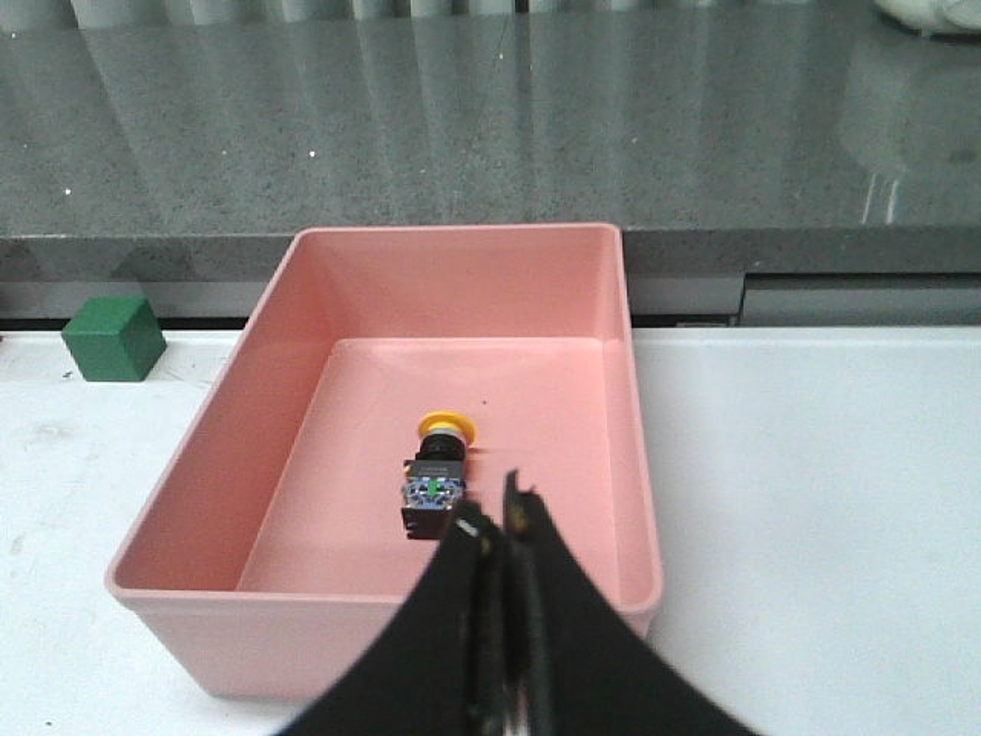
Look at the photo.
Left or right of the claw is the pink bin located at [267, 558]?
left
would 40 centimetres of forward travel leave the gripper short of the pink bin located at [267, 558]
no
